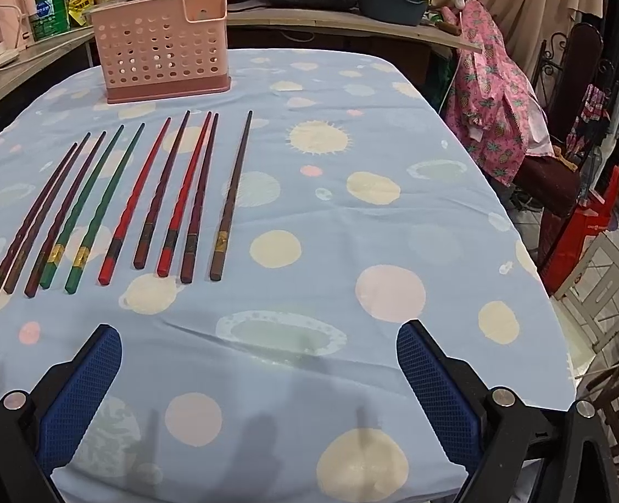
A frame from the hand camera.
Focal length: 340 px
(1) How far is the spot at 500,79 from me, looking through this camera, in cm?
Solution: 86.3 cm, roughly.
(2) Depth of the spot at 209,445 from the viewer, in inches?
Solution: The spot at 209,445 sits about 5.7 in away.
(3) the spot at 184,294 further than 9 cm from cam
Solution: yes
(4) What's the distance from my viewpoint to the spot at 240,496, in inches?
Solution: Looks like 5.1 in.
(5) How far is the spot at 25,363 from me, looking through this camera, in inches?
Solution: Around 5.9 in.
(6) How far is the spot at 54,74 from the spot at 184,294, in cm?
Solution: Roughly 73.4 cm.
